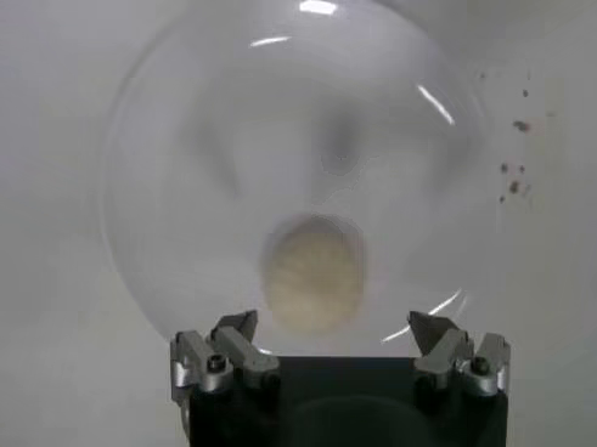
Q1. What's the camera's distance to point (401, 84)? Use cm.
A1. I'd say 32.9 centimeters.

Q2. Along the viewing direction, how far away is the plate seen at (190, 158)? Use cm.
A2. About 32.0 centimeters from the camera.

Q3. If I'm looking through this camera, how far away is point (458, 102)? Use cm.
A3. I'd say 33.0 centimeters.

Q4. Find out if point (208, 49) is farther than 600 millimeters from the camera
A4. nope

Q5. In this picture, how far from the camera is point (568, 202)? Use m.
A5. That's 0.356 meters.

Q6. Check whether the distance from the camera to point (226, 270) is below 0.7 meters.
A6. yep

